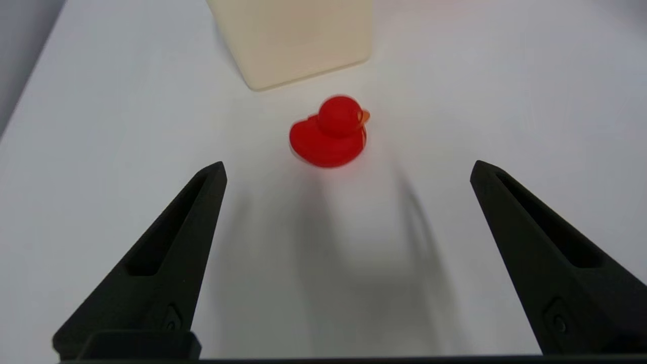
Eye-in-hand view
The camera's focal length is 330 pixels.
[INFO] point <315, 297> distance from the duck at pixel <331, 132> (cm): 10
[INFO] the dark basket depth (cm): no dark basket visible
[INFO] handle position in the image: can't see any handle
